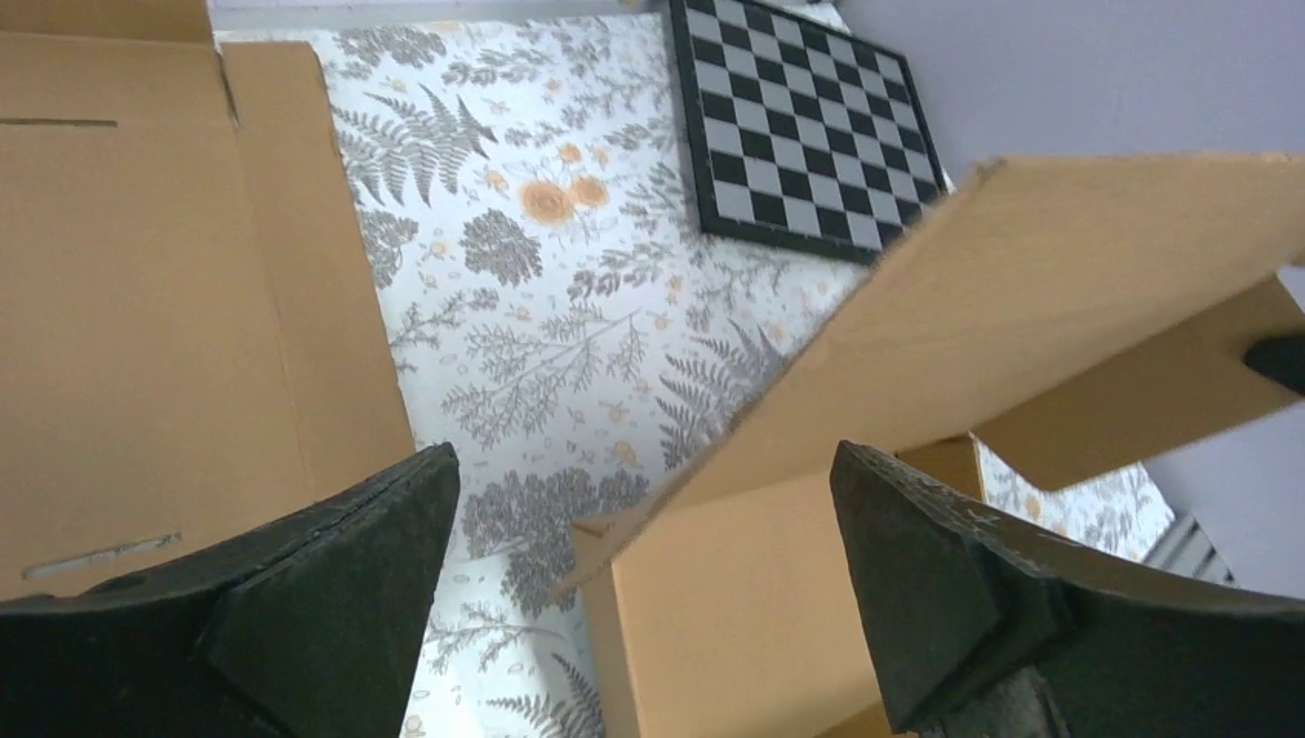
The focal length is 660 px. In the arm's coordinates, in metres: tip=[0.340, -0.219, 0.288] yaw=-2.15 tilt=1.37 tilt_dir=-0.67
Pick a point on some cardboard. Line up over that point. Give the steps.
Cardboard: pixel (202, 406)
Spot straight below the gripper: (450, 611)
Offset right in the image ≈ -0.147 m
Offset up in the image ≈ 0.095 m
Image right, in the arm's axes = (cos(yaw), sin(yaw)) = (cos(-2.15), sin(-2.15)) = (-0.547, -0.837)
Image up, in the arm's axes = (-sin(yaw), cos(yaw)) = (0.837, -0.547)
Move = offset right · image right + offset up · image up = -0.147 · (-0.547, -0.837) + 0.095 · (0.837, -0.547) = (0.160, 0.071) m
Target = tip + move = (0.340, -0.219) + (0.160, 0.071) = (0.500, -0.148) m
Distance to move = √(0.160² + 0.071²) = 0.175 m
Lined up already (within 0.02 m)? 0.175 ≥ 0.02, so no
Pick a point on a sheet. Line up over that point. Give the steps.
Sheet: pixel (591, 326)
Spot straight below the gripper: (450, 611)
Offset right in the image ≈ 0.070 m
Offset up in the image ≈ 0.201 m
Image right, in the arm's axes = (cos(yaw), sin(yaw)) = (cos(-2.15), sin(-2.15)) = (-0.547, -0.837)
Image up, in the arm's axes = (-sin(yaw), cos(yaw)) = (0.837, -0.547)
Move = offset right · image right + offset up · image up = 0.070 · (-0.547, -0.837) + 0.201 · (0.837, -0.547) = (0.130, -0.169) m
Target = tip + move = (0.340, -0.219) + (0.130, -0.169) = (0.470, -0.388) m
Distance to move = √(0.130² + (-0.169)²) = 0.213 m
Lined up already (within 0.02 m)? 0.213 ≥ 0.02, so no
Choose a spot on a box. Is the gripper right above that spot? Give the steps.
Box: pixel (1048, 326)
Spot straight below the gripper: (450, 611)
Offset right in the image ≈ 0.155 m
Offset up in the image ≈ 0.072 m
Image right, in the arm's axes = (cos(yaw), sin(yaw)) = (cos(-2.15), sin(-2.15)) = (-0.547, -0.837)
Image up, in the arm's axes = (-sin(yaw), cos(yaw)) = (0.837, -0.547)
Move = offset right · image right + offset up · image up = 0.155 · (-0.547, -0.837) + 0.072 · (0.837, -0.547) = (-0.025, -0.169) m
Target = tip + move = (0.340, -0.219) + (-0.025, -0.169) = (0.315, -0.388) m
Distance to move = √((-0.025)² + (-0.169)²) = 0.171 m
Lined up (within 0.02 m)? 0.171 ≥ 0.02, so no
